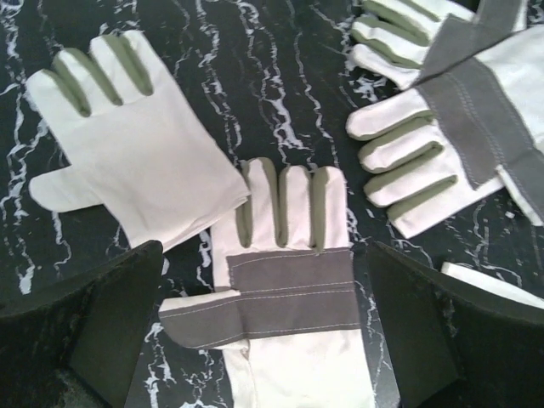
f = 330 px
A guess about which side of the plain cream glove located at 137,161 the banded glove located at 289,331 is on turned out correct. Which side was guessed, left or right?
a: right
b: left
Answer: a
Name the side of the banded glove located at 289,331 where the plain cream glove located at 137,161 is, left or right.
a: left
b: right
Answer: a
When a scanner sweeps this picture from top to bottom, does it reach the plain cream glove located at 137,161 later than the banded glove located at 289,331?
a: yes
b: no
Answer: b
